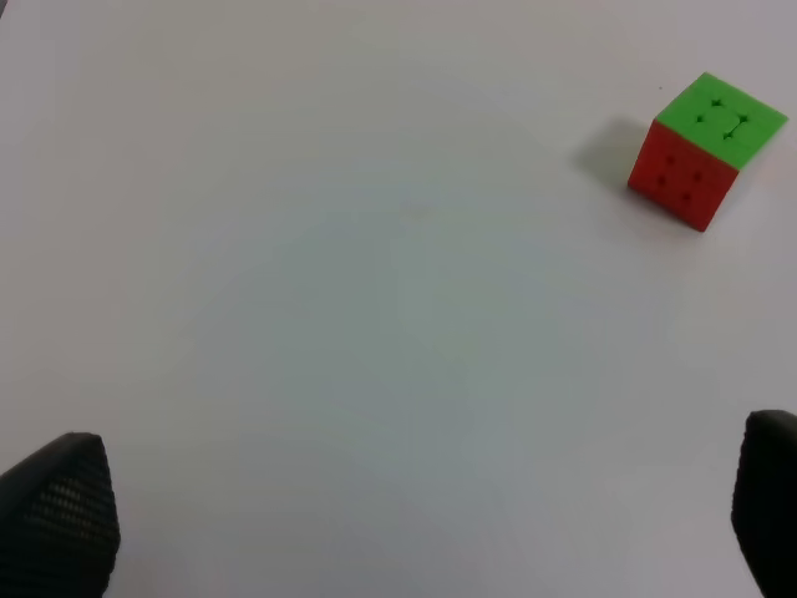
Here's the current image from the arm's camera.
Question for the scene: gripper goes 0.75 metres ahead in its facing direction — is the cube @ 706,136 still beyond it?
No.
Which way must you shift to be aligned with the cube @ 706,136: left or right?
The cube @ 706,136? right.
